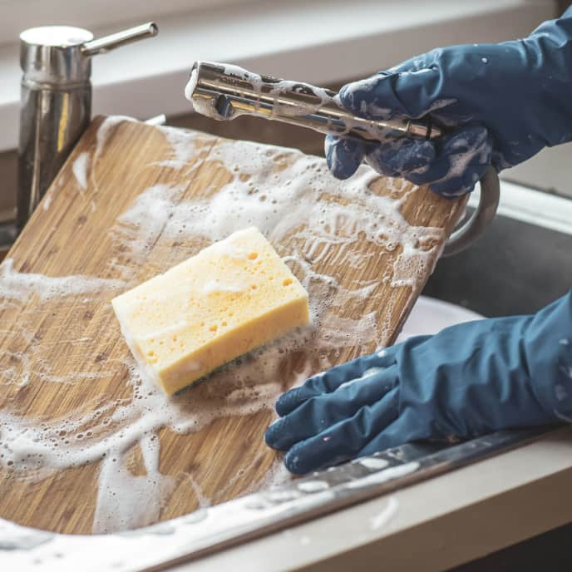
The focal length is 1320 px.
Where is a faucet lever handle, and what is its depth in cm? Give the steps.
Pixel: (119, 39)
Edge pixels: (81, 51), (156, 27)
Apparent size = √((156 − 81)² + (51 − 27)²) = 79 px
True size ≈ 5.3 cm
Depth = focal length × true size ÷ apparent size = 1320 × 5.3 ÷ 79 = 88.6 cm
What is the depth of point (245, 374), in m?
0.799
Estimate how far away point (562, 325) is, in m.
0.720
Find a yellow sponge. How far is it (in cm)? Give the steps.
Pixel: (211, 309)
Edge pixels: (130, 347), (289, 271)
Apparent size = √((289 − 130)² + (347 − 271)²) = 176 px
True size ≈ 10.7 cm
Depth = focal length × true size ÷ apparent size = 1320 × 10.7 ÷ 176 = 80.2 cm
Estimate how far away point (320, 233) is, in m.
0.856
